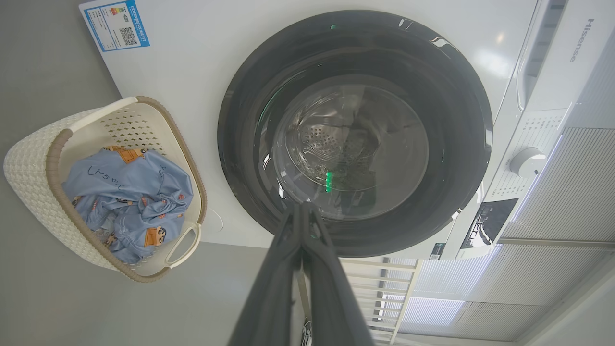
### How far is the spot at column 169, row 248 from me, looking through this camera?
0.444m

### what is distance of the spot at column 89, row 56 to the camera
0.390m

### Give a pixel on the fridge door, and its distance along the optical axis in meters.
This photo doesn't show any fridge door.

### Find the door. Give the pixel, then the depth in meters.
column 250, row 144, 0.417m

